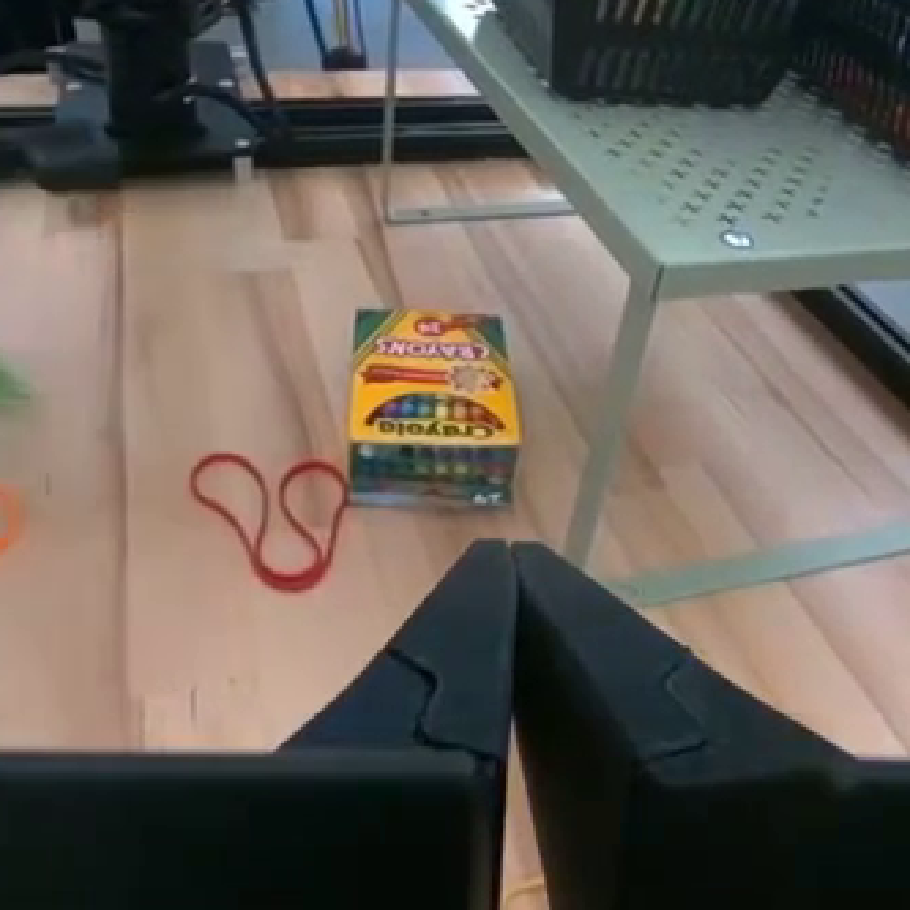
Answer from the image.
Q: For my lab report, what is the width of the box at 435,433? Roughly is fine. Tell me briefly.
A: I'd say 7 centimetres.
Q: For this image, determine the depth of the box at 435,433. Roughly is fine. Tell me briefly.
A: It's 37 centimetres away.
